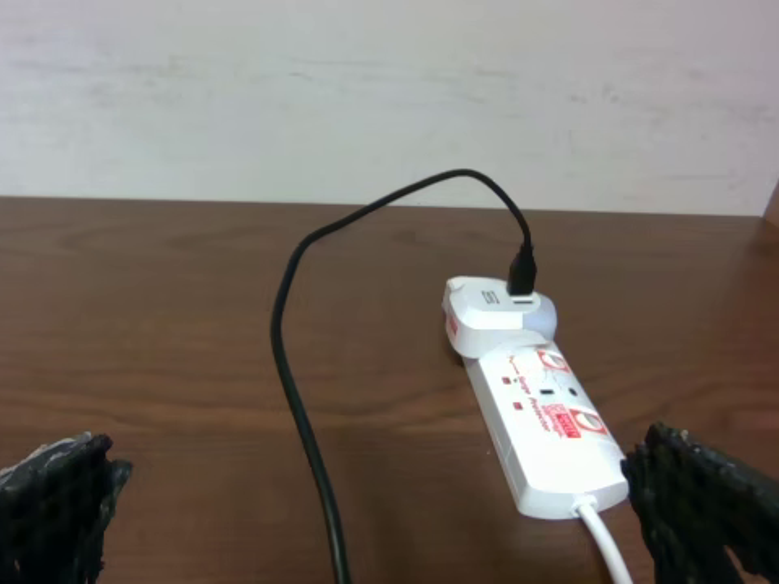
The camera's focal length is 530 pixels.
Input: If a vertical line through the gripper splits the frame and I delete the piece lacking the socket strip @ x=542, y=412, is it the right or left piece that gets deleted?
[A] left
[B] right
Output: A
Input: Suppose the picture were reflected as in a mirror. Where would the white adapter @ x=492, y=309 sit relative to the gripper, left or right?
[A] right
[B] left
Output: B
